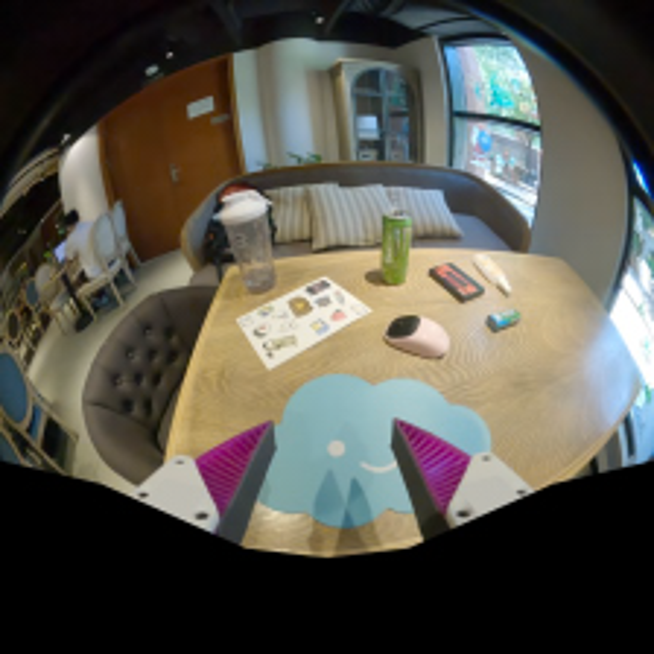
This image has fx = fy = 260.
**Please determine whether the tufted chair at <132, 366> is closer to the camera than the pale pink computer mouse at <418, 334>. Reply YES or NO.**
NO

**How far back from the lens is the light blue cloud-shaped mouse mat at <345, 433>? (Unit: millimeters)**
approx. 300 mm

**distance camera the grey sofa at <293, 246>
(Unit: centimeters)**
approx. 119.6 cm

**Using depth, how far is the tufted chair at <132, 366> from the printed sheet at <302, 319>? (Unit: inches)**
approx. 20.9 in

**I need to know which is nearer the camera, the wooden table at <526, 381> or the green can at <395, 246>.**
the wooden table

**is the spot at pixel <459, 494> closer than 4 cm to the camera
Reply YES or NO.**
NO

